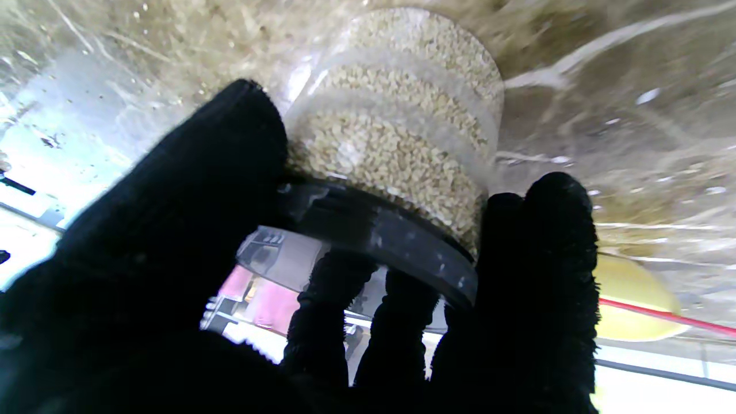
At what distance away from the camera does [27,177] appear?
530mm

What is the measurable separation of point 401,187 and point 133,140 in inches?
11.61

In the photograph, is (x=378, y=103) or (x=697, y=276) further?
(x=697, y=276)

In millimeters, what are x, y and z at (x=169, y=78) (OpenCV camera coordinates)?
(-117, -77, 180)

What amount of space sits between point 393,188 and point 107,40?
0.20 m

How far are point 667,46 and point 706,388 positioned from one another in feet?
1.30

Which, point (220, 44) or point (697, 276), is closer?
point (220, 44)

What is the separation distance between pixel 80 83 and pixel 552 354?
31.1 cm

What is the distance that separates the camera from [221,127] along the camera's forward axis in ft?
0.21

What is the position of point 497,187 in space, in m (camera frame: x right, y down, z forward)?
(0.071, -0.014, 0.179)

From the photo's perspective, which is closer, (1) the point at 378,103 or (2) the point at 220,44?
(1) the point at 378,103

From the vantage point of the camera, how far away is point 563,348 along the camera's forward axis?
0.07 metres

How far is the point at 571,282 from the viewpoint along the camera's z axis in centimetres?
7.3

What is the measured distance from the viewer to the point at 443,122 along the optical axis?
0.09 meters

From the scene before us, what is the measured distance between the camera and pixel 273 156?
0.243ft

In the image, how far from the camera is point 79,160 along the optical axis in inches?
14.34

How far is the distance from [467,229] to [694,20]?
0.301ft

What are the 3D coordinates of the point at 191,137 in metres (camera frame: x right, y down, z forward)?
(-0.036, -0.015, 0.063)

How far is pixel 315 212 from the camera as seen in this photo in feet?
0.23

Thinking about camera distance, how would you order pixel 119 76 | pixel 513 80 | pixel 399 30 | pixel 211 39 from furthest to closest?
pixel 119 76 → pixel 211 39 → pixel 513 80 → pixel 399 30

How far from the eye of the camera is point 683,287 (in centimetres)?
22.2

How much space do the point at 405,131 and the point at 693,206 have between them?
0.17 m

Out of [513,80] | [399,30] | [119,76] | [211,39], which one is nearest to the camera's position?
[399,30]
